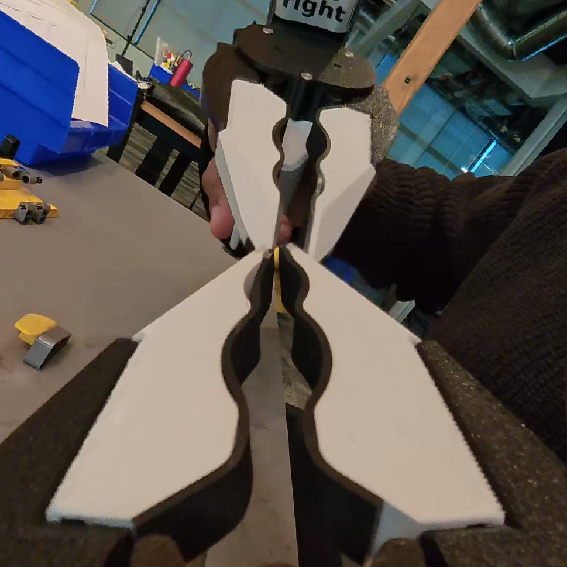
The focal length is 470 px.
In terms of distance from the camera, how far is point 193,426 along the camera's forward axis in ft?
0.250

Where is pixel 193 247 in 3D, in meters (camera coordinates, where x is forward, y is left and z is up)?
(0.519, 0.098, 0.039)

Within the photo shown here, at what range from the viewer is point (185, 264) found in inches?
18.08

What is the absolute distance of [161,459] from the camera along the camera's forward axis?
0.071 meters

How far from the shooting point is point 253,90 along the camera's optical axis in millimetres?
210

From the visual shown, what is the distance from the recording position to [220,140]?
18.5cm

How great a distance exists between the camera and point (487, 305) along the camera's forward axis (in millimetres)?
289

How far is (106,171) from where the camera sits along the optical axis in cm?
56.7

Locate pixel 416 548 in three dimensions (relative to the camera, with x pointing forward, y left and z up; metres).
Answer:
(0.059, -0.017, -0.034)

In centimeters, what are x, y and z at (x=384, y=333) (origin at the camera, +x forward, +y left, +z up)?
(9.7, -2.1, -1.0)

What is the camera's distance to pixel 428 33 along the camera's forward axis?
269.0 cm

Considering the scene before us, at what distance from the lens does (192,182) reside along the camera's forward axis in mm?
4365
